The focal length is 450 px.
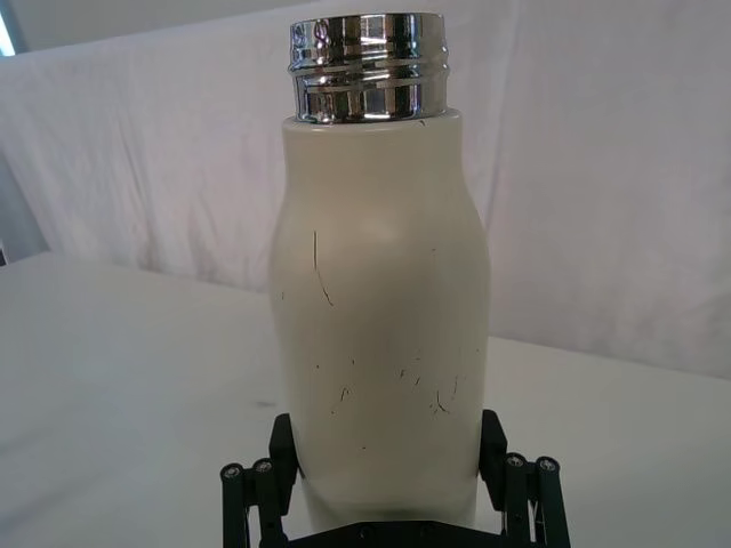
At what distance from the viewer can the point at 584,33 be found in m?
0.359

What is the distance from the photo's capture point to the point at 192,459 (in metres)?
0.319

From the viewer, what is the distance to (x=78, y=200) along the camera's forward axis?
767 millimetres

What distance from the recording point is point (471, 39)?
1.302ft

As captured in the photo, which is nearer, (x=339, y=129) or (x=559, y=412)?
(x=339, y=129)

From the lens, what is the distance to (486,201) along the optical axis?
44.5 centimetres

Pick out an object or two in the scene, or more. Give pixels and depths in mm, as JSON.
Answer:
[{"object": "thermos", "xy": [383, 307], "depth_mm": 113}]

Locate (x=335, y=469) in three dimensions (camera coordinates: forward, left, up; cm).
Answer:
(14.1, 1.1, -6.0)

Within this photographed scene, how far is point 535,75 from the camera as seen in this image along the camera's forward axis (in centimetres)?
38.4

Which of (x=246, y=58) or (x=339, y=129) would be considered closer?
(x=339, y=129)

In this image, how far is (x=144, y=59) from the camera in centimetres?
58.5

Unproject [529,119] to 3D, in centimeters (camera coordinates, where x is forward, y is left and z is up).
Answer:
(39.9, -14.3, 14.5)

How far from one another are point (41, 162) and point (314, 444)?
34.30 inches

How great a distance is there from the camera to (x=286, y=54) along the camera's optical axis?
486mm

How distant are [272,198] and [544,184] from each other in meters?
0.323

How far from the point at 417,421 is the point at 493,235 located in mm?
354

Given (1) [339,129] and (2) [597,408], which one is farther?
(2) [597,408]
